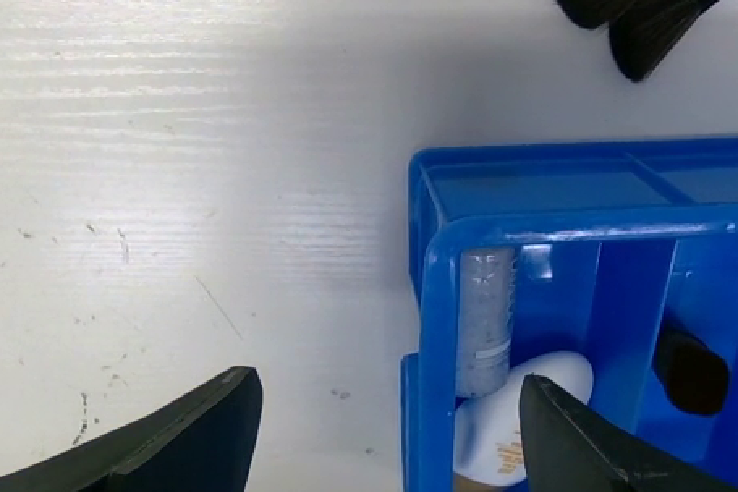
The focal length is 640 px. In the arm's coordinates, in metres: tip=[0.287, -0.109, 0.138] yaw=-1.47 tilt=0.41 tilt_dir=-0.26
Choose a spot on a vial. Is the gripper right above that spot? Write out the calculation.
Vial: pixel (487, 267)
Spot straight below the gripper: (352, 205)
Offset right in the picture: about 0.048 m
Offset up in the picture: about -0.014 m
Picture right, in the arm's axes = (cos(yaw), sin(yaw)) = (cos(-1.47), sin(-1.47)) = (0.101, -0.995)
Picture up, in the arm's axes = (-sin(yaw), cos(yaw)) = (0.995, 0.101)
Move = offset right * picture right + offset up * picture up = 0.048 * (0.101, -0.995) + (-0.014) * (0.995, 0.101) = (-0.009, -0.049) m
New position = tip + move = (0.287, -0.109) + (-0.009, -0.049) = (0.278, -0.158) m
Length of the move = sqrt((-0.009)^2 + (-0.049)^2) = 0.050 m
Lined up (within 0.02 m)? 0.050 >= 0.02, so no
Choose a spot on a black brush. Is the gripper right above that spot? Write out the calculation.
Black brush: pixel (649, 28)
Spot straight below the gripper: (352, 205)
Offset right in the picture: about 0.111 m
Offset up in the picture: about 0.067 m
Picture right, in the arm's axes = (cos(yaw), sin(yaw)) = (cos(-1.47), sin(-1.47)) = (0.101, -0.995)
Picture up, in the arm's axes = (-sin(yaw), cos(yaw)) = (0.995, 0.101)
Move = offset right * picture right + offset up * picture up = 0.111 * (0.101, -0.995) + 0.067 * (0.995, 0.101) = (0.078, -0.104) m
New position = tip + move = (0.287, -0.109) + (0.078, -0.104) = (0.365, -0.213) m
Length of the move = sqrt(0.078^2 + (-0.104)^2) = 0.130 m
Lined up (within 0.02 m)? 0.130 >= 0.02, so no
